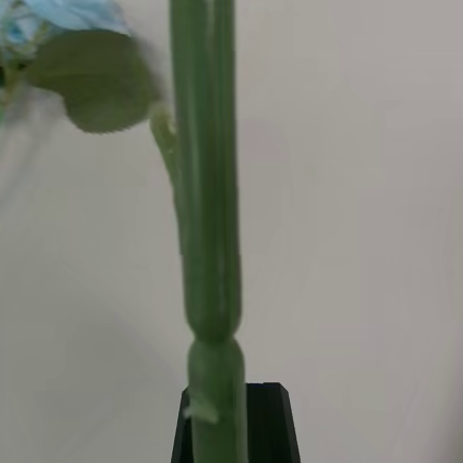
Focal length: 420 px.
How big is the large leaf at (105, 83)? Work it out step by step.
Physical size ≈ 8.2 cm
Edges: (55, 37), (144, 119)
Apparent size = √((144 − 55)² + (119 − 37)²) = 121 px
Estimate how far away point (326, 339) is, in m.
0.236
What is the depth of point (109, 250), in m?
0.298
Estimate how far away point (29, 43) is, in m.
0.297
